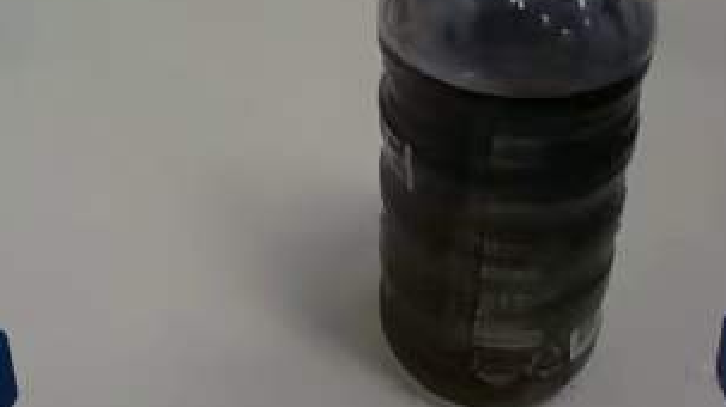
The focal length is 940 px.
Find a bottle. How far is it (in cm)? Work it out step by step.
Position in the image: (509, 106)
Edges: (379, 79), (643, 79)
Span in the image = 643 - 379 = 264 px
Physical span ~ 6.4 cm
Distance from the camera = focal length * physical span / span in the image = 940 * 6.4 / 264 = 22.8 cm
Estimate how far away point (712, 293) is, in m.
0.313
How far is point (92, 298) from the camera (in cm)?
31.5
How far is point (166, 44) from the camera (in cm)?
44.6
